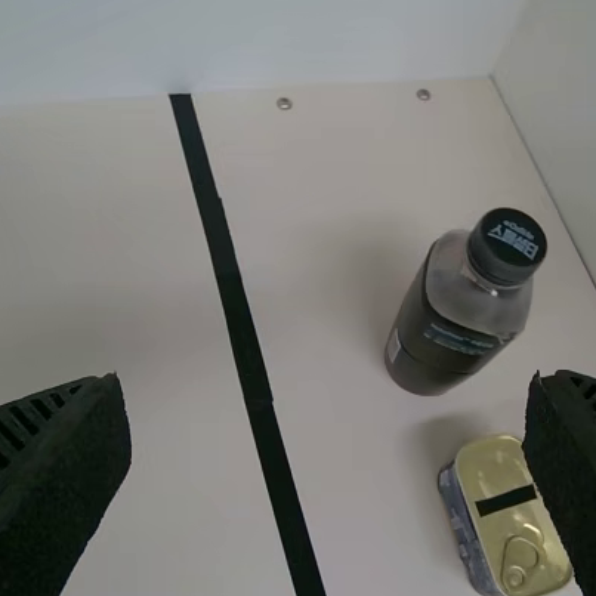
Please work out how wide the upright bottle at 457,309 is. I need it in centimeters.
About 7.0 cm, judging by the image.
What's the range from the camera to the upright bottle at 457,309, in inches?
Close to 12.9 in.
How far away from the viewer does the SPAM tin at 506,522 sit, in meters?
0.365 m or so.
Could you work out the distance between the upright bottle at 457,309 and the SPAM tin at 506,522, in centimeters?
Close to 14.1 cm.
